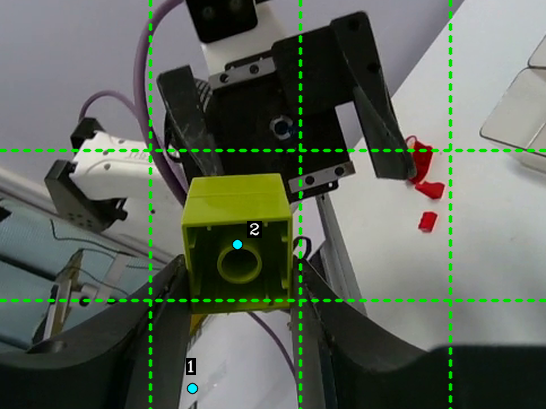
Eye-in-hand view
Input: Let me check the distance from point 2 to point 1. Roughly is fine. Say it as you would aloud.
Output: One hundred five centimetres
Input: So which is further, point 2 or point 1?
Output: Point 1
